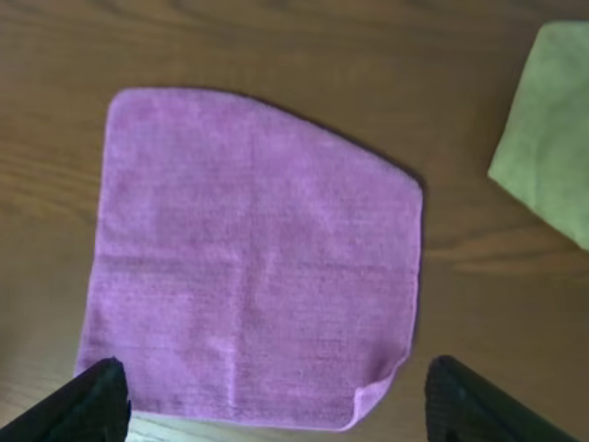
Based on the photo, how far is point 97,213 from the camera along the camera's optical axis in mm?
424

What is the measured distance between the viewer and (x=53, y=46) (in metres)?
0.462

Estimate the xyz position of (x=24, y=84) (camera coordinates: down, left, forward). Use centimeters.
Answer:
(-14.2, 28.2, 45.6)

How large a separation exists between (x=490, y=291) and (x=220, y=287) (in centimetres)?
22.8

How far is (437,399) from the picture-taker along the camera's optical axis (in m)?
0.091

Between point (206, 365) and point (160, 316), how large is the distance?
2.36 inches

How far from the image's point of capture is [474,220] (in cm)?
39.7

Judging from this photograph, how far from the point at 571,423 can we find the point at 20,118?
22.37 inches

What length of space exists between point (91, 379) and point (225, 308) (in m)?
0.319

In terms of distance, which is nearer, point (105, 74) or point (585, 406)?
point (585, 406)

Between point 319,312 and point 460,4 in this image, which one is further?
point 460,4

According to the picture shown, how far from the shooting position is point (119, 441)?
90 mm

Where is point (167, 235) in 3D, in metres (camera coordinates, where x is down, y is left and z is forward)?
(0.013, 0.117, 0.411)

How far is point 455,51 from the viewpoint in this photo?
1.404ft

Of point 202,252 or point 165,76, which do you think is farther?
point 165,76

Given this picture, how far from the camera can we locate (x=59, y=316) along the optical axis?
0.406 metres

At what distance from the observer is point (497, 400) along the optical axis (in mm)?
74

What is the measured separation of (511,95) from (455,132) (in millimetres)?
60

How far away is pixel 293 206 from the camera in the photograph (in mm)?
409

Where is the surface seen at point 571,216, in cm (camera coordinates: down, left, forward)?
(-0.4, -21.9, 36.9)

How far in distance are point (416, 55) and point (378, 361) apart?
27.9cm
